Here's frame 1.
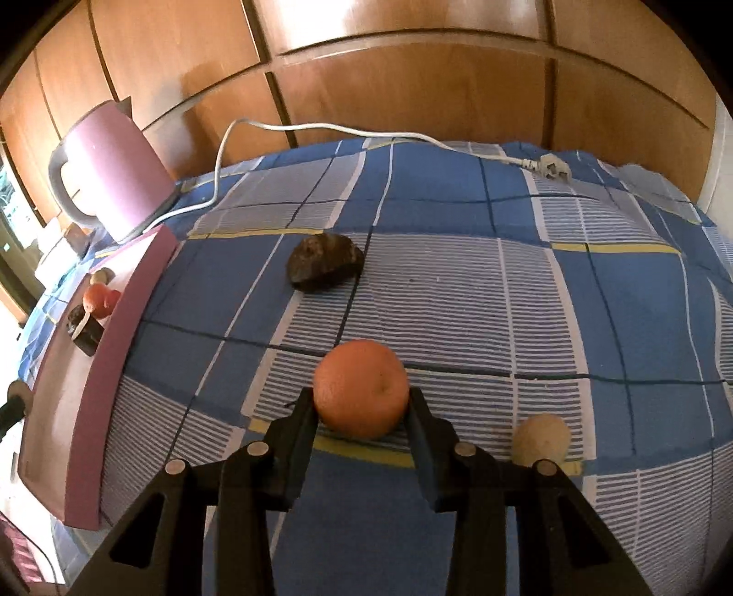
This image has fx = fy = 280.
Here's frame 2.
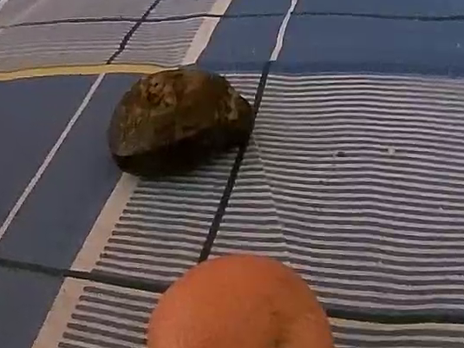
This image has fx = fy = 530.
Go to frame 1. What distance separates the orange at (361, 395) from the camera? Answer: Roughly 9.7 cm from the viewpoint.
